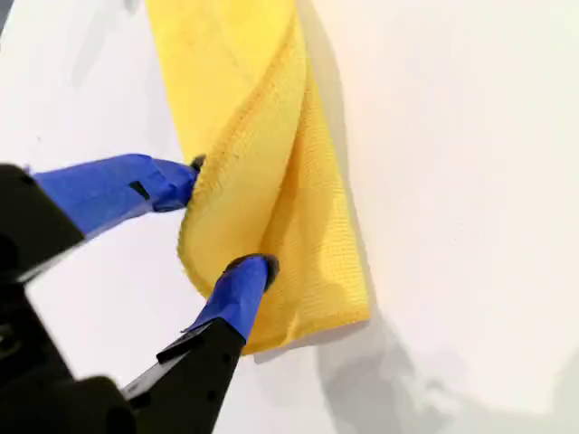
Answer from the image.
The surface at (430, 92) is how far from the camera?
18.4 cm, roughly.
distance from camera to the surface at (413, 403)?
Looks like 18.5 cm.
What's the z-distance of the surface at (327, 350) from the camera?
Depth: 21.3 cm.
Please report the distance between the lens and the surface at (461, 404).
Estimated at 17.2 cm.
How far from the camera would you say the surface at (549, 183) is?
Approximately 15.7 cm.
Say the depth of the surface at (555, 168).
It's about 15.5 cm away.
